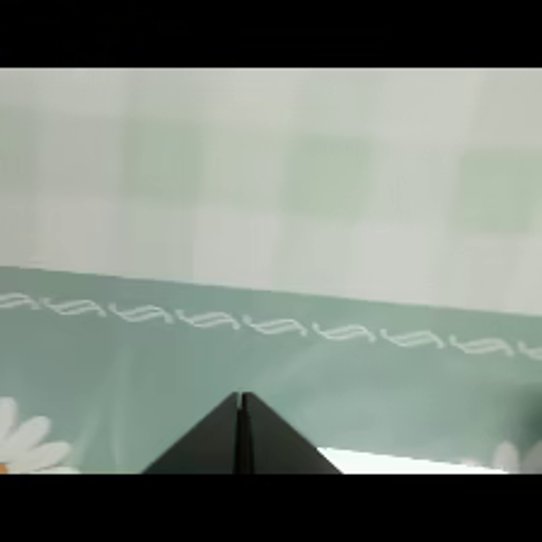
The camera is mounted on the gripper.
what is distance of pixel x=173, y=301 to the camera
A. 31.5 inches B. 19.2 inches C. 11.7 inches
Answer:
C.
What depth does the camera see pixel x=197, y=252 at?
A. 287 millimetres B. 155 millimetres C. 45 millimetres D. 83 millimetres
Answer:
A.
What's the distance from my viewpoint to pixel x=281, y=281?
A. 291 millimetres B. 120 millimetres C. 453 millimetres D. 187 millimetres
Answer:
A.
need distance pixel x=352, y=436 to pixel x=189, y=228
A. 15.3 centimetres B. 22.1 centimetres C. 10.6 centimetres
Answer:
A.
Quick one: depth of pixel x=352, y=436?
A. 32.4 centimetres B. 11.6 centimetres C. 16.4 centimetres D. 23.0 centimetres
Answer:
A.
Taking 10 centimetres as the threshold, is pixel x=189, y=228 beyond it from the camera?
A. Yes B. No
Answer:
A.
